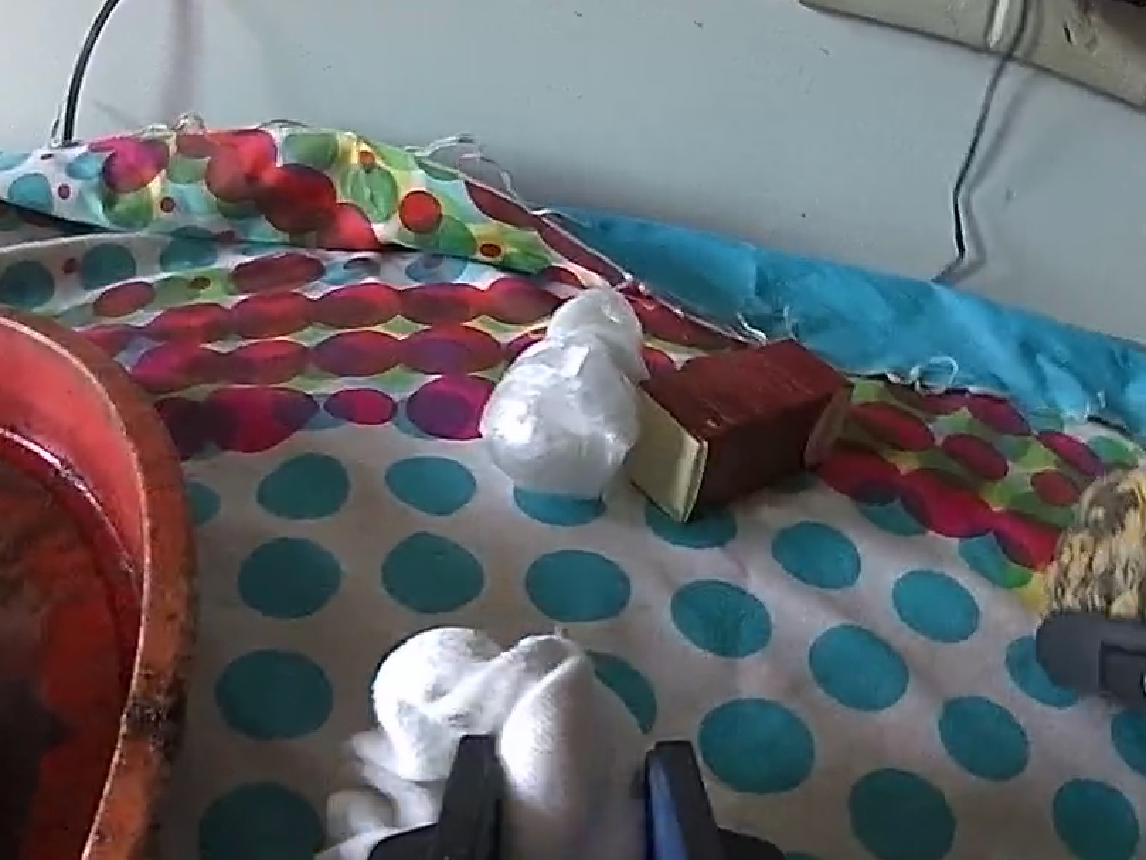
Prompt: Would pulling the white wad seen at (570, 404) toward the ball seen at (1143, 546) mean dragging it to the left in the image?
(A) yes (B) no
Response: (B)

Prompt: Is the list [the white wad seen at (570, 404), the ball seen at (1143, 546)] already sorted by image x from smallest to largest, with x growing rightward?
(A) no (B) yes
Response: (B)

